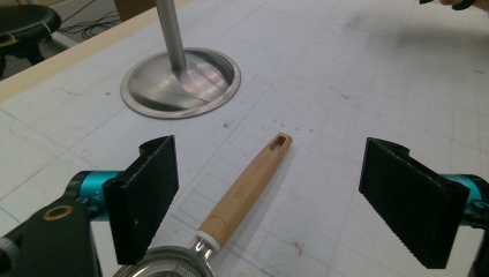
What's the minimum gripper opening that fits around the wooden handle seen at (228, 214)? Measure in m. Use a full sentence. The physical width of the wooden handle seen at (228, 214) comes out to 0.02 meters.
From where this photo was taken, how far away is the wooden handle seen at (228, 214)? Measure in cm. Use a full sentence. The wooden handle seen at (228, 214) lies at roughly 18 centimeters from the camera.
